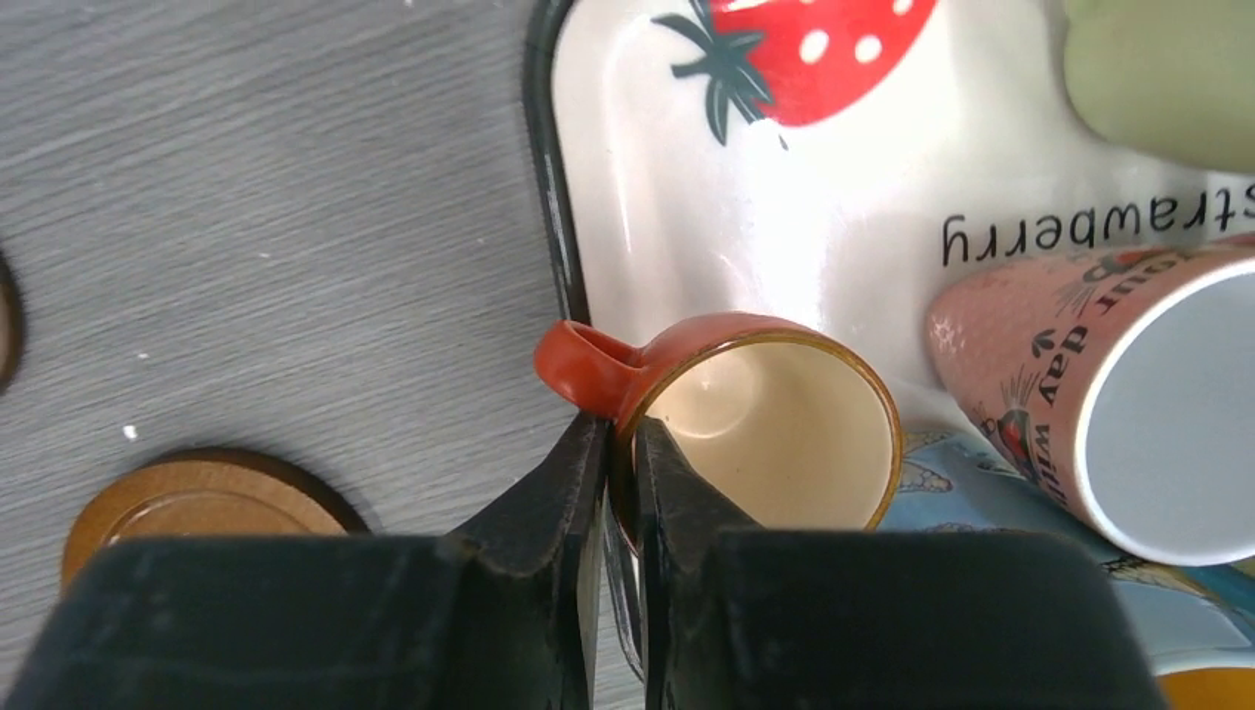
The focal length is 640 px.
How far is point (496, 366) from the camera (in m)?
0.218
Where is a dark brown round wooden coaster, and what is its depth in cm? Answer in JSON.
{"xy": [206, 491], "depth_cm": 21.5}
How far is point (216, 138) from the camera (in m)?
0.196
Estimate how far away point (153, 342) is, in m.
0.212
